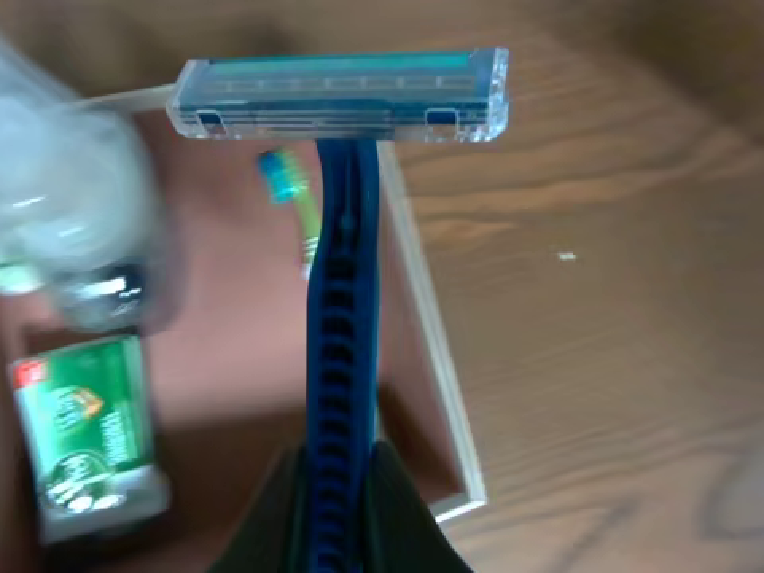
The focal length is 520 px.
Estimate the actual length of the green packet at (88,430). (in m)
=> 0.090m
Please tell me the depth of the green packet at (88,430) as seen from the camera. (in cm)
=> 23.6cm
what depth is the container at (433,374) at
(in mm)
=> 214mm
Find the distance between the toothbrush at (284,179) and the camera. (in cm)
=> 28.7cm
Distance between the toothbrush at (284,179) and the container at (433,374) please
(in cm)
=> 13.8cm
